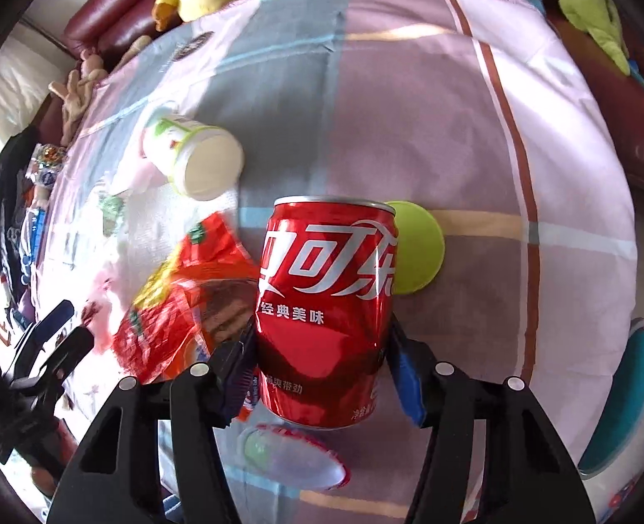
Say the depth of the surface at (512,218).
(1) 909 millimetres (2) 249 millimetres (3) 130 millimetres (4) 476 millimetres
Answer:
(3) 130 millimetres
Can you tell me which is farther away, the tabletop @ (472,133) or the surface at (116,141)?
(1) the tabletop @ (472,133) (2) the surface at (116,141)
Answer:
(2) the surface at (116,141)
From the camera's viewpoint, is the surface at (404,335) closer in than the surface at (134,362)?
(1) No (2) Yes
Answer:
(2) Yes
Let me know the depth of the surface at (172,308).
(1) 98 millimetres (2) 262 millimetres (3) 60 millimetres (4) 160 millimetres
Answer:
(4) 160 millimetres
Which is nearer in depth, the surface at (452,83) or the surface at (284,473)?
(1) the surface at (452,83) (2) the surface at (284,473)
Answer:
(2) the surface at (284,473)
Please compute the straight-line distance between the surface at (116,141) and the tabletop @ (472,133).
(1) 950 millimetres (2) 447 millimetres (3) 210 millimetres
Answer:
(2) 447 millimetres
